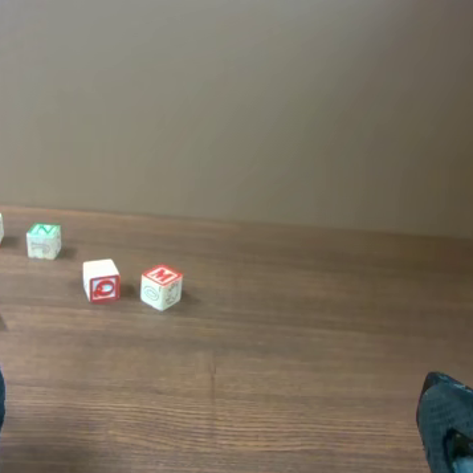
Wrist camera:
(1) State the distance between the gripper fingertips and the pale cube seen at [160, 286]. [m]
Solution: About 0.326 metres from the pale cube seen at [160, 286].
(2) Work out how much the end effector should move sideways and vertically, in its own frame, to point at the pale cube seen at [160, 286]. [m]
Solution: Aligning the claw with the pale cube seen at [160, 286] in the gripper frame takes 0.051 metres to the left and 0.148 metres down.
